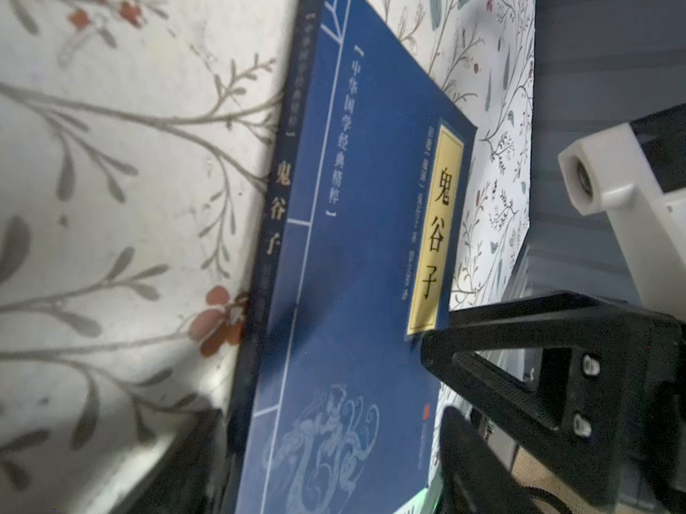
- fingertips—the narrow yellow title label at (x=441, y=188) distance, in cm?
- approximately 11 cm
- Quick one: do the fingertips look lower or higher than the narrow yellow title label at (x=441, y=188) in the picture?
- lower
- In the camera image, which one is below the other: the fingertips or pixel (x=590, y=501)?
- pixel (x=590, y=501)
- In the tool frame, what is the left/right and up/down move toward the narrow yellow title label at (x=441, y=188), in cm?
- 5 cm right / 3 cm up
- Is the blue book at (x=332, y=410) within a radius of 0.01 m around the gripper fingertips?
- no
